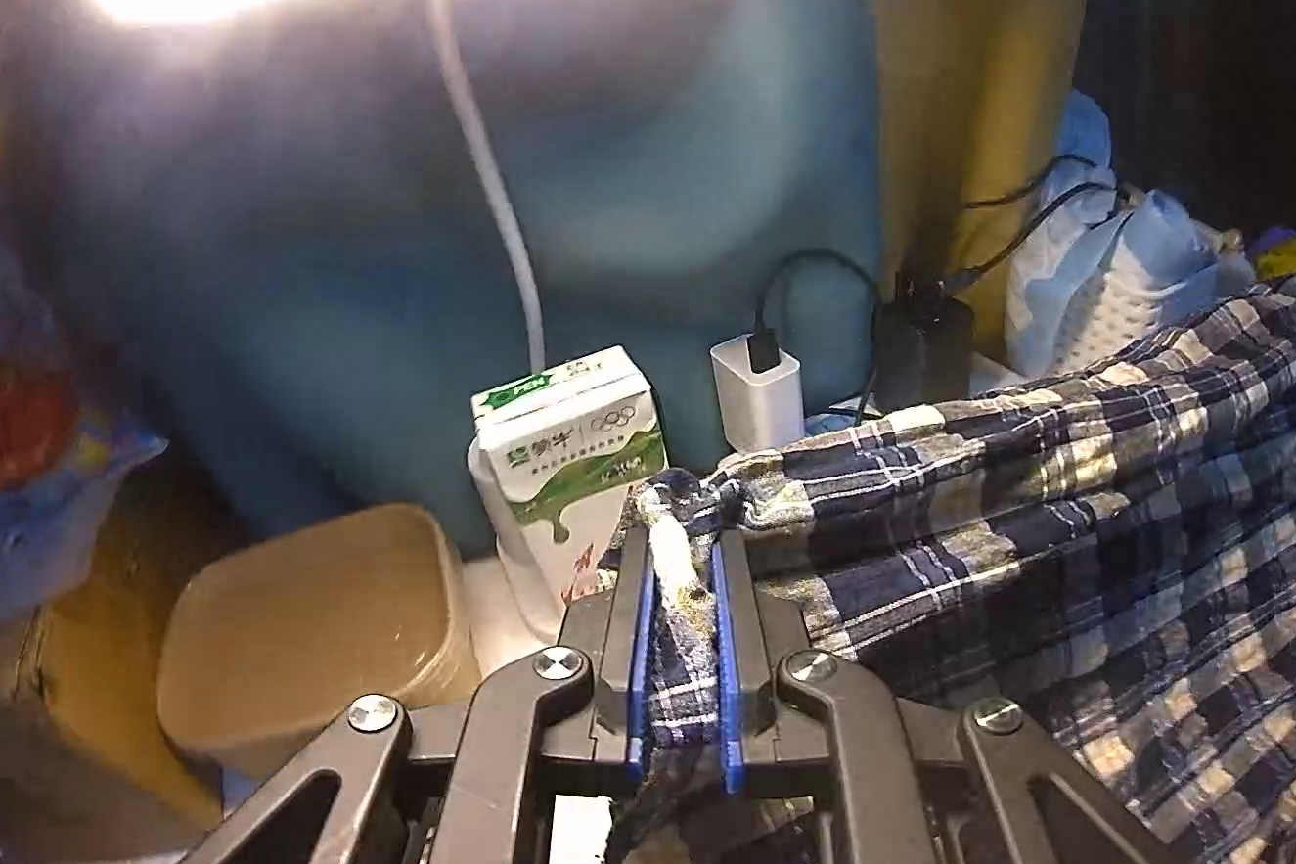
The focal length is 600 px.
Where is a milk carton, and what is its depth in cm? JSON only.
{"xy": [571, 434], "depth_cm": 21.1}
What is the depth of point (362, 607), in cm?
21.7
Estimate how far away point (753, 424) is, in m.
0.289
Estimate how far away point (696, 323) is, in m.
0.269
